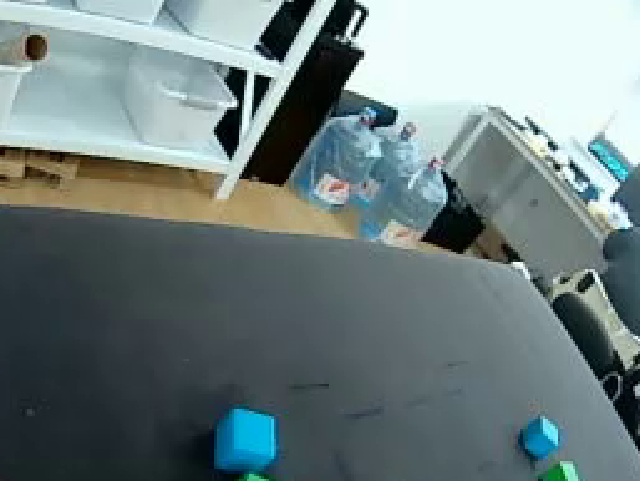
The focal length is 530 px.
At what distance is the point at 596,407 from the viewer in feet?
2.403

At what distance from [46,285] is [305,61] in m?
1.698

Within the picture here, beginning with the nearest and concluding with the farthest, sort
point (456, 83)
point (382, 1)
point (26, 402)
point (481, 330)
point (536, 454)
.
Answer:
point (26, 402), point (536, 454), point (481, 330), point (382, 1), point (456, 83)

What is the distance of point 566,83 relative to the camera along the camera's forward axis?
2965 millimetres

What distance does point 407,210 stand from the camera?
7.260 ft

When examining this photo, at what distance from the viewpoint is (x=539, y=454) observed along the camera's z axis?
518 mm

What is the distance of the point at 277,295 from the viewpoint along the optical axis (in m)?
0.474

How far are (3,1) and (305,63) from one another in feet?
3.571

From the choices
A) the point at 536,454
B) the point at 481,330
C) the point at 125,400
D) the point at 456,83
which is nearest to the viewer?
the point at 125,400

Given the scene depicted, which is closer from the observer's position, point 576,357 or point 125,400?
point 125,400

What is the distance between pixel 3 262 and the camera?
327mm

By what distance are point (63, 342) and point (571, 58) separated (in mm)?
3307

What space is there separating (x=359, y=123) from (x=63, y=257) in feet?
6.378

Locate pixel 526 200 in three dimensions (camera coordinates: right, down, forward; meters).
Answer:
(1.409, -0.296, 3.361)

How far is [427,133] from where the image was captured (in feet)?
9.365

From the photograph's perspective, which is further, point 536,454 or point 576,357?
point 576,357

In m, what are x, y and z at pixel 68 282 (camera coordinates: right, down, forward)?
(-0.182, 0.028, 0.349)

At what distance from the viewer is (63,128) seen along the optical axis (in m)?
1.485

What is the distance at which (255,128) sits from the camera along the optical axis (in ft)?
5.975

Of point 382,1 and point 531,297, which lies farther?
point 382,1

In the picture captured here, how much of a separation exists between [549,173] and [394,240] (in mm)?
940

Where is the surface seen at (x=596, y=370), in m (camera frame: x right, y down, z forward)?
(0.947, 0.383, 1.546)

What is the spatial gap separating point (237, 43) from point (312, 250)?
3.996 ft
